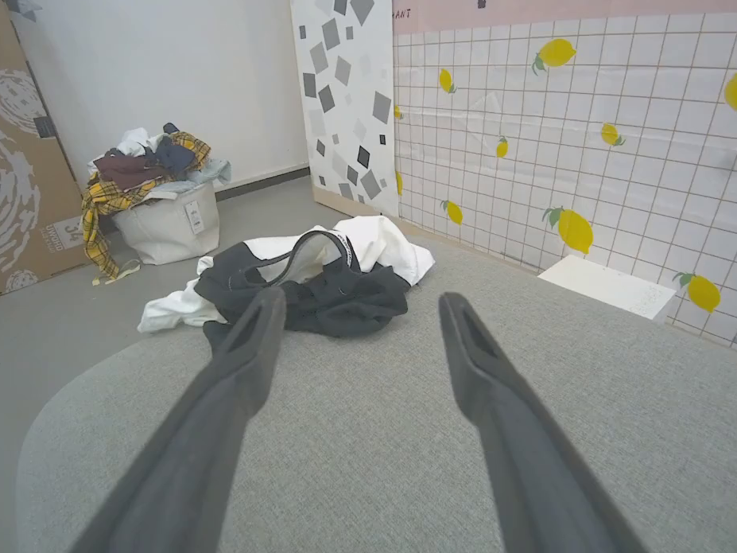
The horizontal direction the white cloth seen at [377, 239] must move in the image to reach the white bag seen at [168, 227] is left.
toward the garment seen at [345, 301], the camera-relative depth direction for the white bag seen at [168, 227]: closer
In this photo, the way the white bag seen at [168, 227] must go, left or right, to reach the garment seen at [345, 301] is right.
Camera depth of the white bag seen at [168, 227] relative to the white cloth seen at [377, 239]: farther.
